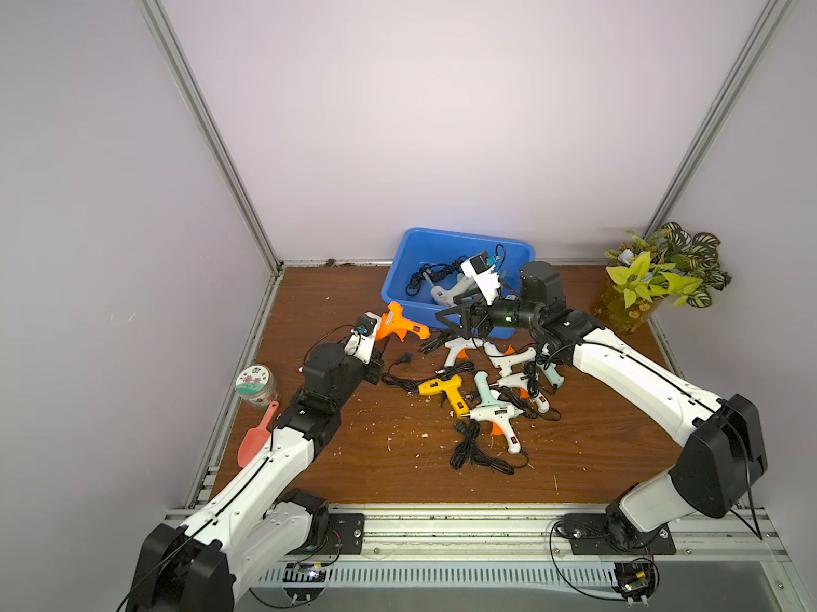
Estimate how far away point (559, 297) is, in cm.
61.1
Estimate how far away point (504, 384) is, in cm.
94.2
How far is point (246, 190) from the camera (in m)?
1.068
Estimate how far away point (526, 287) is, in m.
0.616
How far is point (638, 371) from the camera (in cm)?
50.7
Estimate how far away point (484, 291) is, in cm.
68.0
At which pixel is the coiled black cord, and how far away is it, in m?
(470, 428), 0.870 m
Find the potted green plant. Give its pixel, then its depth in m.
(651, 270), 0.955 m
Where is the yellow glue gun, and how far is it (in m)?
(451, 385), 0.942 m
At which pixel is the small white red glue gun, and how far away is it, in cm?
(520, 381), 94.1 cm
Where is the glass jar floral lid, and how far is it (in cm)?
(256, 384), 88.1 cm
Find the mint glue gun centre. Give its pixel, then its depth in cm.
(487, 398), 91.3 cm
